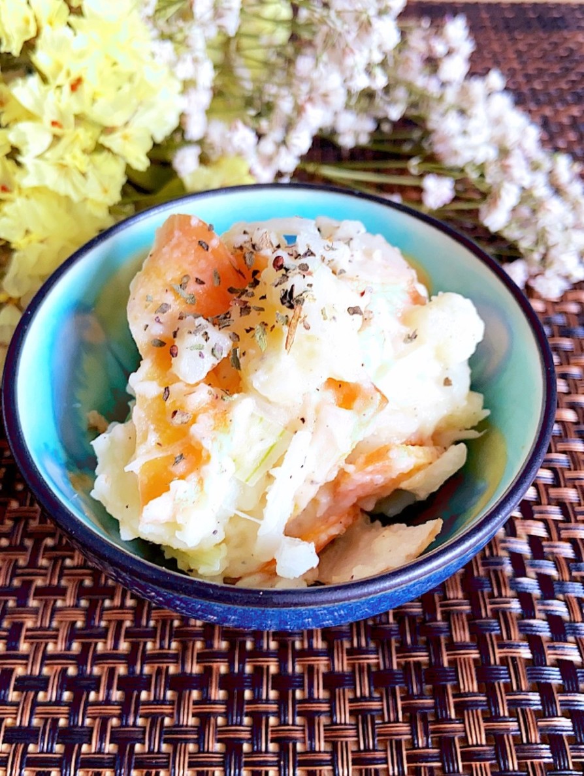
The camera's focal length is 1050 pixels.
From the viewpoint of this photo, the mashed potato seen at (285, 402) is 21.1 cm away.
The z-distance from the camera to the point at (198, 237) is 22.3 cm.
The distance of the mashed potato seen at (285, 402) from the point at (45, 365) is about 5.4 cm.
Relative to the camera, the point at (45, 365) sits at a depth of 22.6 cm.
As the crow flies, the point at (314, 265) to the point at (464, 459) is 5.4 cm.
